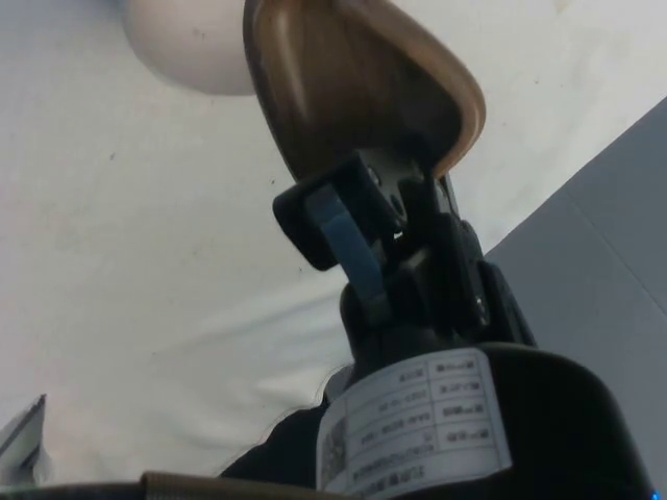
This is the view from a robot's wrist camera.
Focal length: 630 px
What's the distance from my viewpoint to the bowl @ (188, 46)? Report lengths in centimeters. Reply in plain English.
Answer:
Along the camera's viewing axis, the bowl @ (188, 46) is 31.6 centimeters out.
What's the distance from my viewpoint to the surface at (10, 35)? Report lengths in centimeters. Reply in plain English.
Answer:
Along the camera's viewing axis, the surface at (10, 35) is 29.9 centimeters out.
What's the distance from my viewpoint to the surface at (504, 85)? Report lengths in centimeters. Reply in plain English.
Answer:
Along the camera's viewing axis, the surface at (504, 85) is 50.9 centimeters out.
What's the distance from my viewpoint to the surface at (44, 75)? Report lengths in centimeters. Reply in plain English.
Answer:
Along the camera's viewing axis, the surface at (44, 75) is 32.3 centimeters out.
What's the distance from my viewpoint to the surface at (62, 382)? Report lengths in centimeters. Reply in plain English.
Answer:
Along the camera's viewing axis, the surface at (62, 382) is 58.4 centimeters out.
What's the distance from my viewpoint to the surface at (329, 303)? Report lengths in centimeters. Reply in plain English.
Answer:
Along the camera's viewing axis, the surface at (329, 303) is 70.2 centimeters out.
